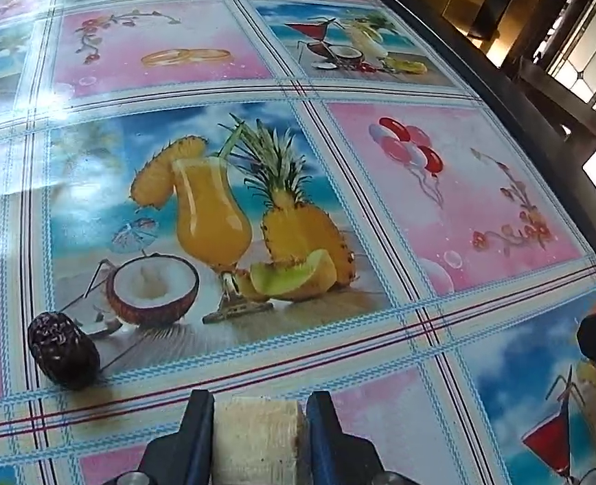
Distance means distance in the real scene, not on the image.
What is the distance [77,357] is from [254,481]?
6.0 cm

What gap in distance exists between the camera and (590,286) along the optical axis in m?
0.20

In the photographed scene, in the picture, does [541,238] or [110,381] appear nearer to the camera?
[110,381]

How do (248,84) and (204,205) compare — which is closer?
(204,205)

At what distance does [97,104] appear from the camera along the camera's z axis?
0.617 ft

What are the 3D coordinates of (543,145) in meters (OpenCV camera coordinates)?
(0.177, -0.074, 0.263)

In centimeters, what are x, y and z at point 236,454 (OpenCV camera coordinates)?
(-1.5, 5.2, 9.5)

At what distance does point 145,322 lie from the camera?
0.433 feet

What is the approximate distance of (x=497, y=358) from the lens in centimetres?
15.7

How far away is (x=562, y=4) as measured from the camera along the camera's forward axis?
1595mm

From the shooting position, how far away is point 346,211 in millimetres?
181

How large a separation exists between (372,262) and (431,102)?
146mm

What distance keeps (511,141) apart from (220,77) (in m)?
0.19

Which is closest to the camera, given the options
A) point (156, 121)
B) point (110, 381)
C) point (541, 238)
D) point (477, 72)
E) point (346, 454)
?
point (346, 454)

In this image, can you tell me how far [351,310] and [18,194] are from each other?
0.14 m

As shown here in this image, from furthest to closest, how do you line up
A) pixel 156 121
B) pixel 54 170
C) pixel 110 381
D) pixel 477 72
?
pixel 477 72, pixel 156 121, pixel 54 170, pixel 110 381

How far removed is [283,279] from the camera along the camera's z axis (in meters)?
0.15

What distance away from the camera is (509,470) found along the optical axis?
129mm

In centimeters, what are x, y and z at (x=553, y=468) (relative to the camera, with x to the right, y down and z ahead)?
(10.8, 8.8, 13.3)

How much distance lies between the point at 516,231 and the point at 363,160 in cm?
9.0

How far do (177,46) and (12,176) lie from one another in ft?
0.43

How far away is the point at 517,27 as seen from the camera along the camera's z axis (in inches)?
47.99

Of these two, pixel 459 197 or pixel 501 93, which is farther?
pixel 501 93
